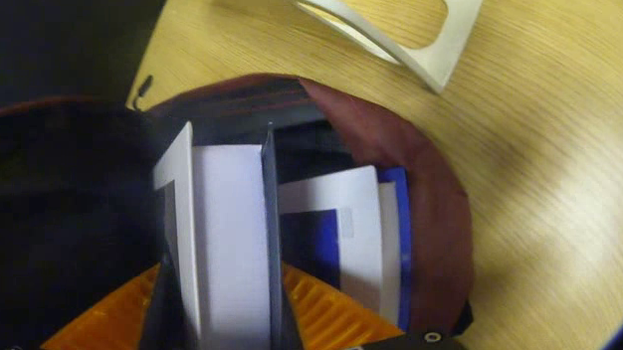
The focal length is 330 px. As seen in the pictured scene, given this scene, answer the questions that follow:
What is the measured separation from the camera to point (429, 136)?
0.185 meters

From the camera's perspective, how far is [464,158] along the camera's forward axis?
173 millimetres

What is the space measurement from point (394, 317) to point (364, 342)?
0.275ft

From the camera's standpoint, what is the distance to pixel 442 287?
15.8 centimetres

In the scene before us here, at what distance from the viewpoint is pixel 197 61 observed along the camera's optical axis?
33.7cm

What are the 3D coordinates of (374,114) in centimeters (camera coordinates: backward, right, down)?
(-16.5, 3.5, -3.4)

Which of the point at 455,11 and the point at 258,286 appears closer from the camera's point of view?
the point at 258,286

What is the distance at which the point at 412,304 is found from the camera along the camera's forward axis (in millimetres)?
164

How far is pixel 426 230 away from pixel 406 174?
3.5 centimetres

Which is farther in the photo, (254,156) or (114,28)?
(114,28)

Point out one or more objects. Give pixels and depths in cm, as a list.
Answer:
- book [232,280]: 10.6 cm
- bag [423,181]: 16.5 cm

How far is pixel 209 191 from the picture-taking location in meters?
0.108

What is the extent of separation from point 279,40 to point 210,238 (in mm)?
222

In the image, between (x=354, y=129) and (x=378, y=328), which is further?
(x=354, y=129)

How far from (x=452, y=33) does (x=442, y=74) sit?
0.103 ft

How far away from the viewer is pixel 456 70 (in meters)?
0.173

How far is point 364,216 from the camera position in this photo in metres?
0.150

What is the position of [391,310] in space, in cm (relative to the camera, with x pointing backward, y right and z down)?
(-15.4, 4.8, 8.0)
